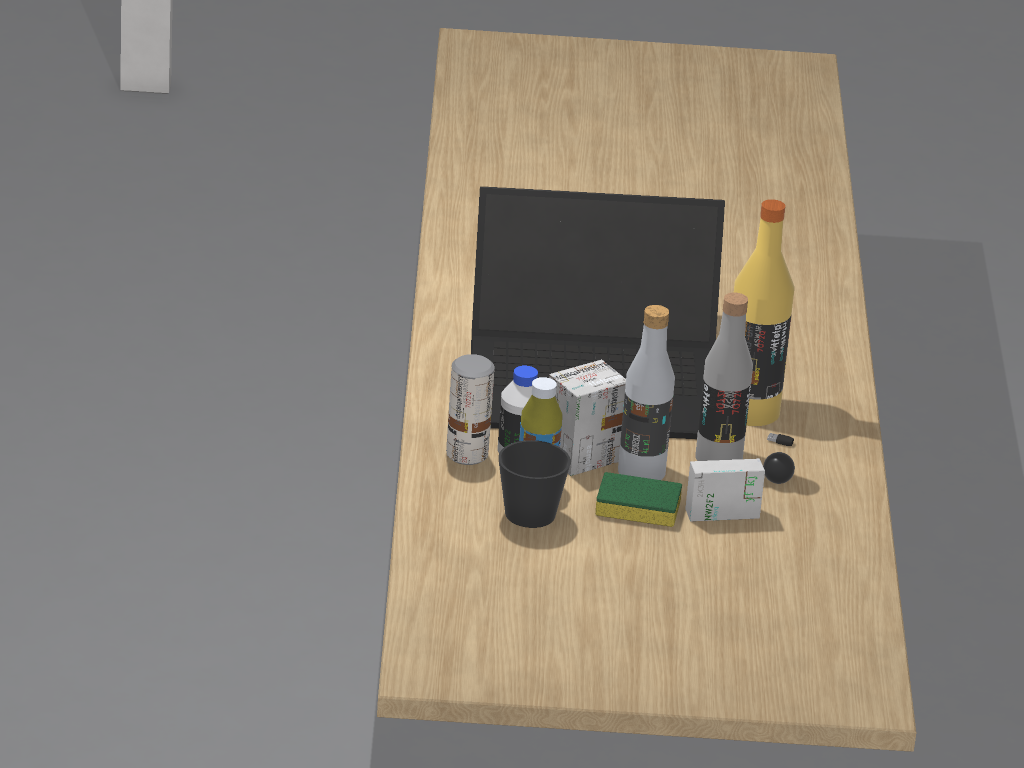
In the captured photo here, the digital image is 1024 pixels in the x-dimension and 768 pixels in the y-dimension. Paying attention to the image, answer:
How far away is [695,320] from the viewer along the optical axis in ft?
16.204

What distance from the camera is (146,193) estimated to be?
661.4 cm

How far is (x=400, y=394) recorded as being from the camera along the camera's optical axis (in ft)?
19.941

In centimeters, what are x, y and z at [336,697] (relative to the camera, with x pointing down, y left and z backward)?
(44.7, 25.0, -534.8)

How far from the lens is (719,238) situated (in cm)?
492.4

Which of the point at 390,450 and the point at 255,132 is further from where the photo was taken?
the point at 255,132

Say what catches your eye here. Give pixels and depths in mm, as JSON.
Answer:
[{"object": "box", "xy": [590, 414], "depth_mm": 4642}]

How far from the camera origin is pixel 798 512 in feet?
15.209

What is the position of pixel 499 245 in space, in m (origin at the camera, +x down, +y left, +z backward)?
(-0.182, 0.016, -4.918)

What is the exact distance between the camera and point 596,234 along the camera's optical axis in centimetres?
491.9

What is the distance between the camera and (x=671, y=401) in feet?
15.190

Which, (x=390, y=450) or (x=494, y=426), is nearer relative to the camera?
(x=494, y=426)

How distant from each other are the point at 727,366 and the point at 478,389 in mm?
309

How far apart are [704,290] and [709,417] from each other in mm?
304

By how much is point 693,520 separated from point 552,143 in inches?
39.75

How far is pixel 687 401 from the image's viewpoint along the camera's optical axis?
4825 millimetres

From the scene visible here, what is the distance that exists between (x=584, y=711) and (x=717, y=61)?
1.723 m

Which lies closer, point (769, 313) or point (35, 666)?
point (769, 313)
